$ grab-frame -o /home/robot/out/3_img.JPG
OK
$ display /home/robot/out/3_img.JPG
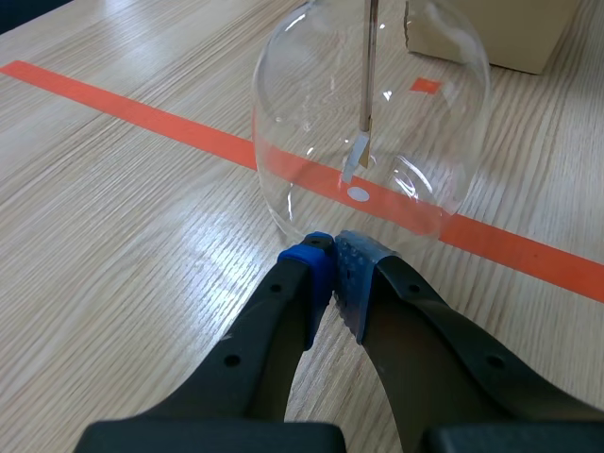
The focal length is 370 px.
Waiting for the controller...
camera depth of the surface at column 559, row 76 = 252 mm.
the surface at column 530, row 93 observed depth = 243 mm.
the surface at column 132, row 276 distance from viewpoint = 173 mm.
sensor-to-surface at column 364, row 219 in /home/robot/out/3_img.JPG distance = 184 mm.
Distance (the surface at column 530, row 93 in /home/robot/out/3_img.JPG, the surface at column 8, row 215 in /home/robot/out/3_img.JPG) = 327 mm.
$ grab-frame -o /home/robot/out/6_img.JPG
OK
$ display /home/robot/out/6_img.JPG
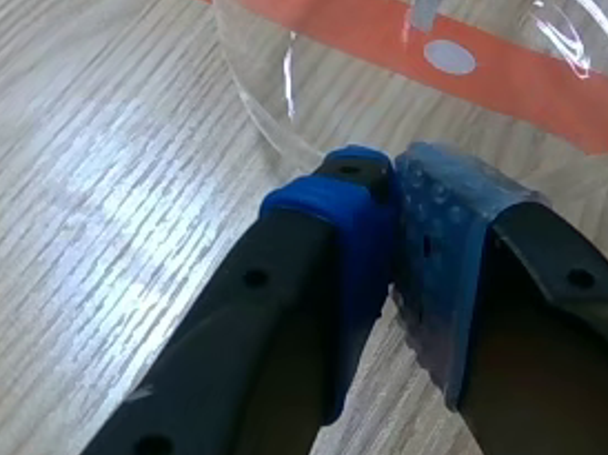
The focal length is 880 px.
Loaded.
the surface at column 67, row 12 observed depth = 210 mm.
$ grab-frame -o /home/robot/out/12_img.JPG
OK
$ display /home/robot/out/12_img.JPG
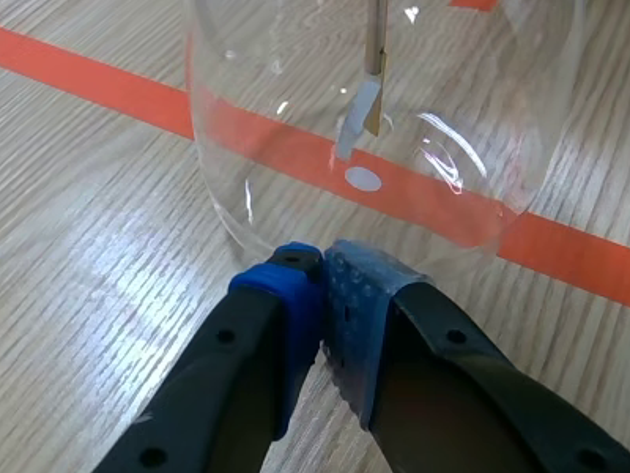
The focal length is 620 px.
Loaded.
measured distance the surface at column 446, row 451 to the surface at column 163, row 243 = 108 mm.
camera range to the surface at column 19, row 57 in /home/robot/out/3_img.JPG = 317 mm.
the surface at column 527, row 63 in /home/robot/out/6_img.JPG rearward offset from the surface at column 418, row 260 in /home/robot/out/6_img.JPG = 48 mm.
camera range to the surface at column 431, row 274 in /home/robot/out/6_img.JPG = 135 mm.
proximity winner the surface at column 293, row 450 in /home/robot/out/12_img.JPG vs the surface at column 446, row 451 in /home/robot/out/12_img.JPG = The surface at column 446, row 451 in /home/robot/out/12_img.JPG.
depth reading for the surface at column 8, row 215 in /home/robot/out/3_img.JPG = 202 mm.
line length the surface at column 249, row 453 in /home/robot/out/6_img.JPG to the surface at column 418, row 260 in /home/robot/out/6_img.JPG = 57 mm.
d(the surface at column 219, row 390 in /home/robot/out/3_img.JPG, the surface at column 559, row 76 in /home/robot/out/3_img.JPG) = 297 mm.
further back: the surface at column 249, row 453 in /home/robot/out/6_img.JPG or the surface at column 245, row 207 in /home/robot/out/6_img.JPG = The surface at column 245, row 207 in /home/robot/out/6_img.JPG.
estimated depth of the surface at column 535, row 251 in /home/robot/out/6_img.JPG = 114 mm.
